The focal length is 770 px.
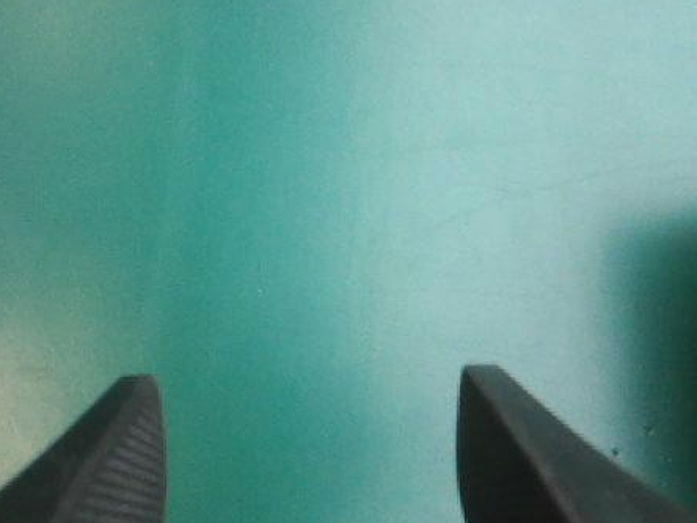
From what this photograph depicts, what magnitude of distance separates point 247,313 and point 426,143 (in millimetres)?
89

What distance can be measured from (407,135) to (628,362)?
0.358 feet

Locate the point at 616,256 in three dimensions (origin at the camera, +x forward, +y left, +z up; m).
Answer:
(0.281, -0.094, 0.002)

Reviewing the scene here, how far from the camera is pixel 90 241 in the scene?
27.0 cm

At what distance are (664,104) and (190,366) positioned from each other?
7.68 inches

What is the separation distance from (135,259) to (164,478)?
16.4 centimetres

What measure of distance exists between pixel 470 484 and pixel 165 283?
0.580 feet

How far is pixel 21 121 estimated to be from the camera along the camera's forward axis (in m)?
0.275

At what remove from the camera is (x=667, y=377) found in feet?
0.905

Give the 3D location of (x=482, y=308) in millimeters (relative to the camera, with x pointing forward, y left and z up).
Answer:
(275, -47, -16)

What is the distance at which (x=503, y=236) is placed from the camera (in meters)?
0.280

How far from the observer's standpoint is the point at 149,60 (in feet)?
0.922

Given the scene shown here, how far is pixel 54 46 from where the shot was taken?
279mm

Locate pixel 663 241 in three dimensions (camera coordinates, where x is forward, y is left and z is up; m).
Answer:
(0.283, -0.110, 0.008)

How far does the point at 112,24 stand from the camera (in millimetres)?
282

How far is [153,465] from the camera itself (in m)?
0.112

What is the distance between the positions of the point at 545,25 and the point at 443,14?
3.8cm

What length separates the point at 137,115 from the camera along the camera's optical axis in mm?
278
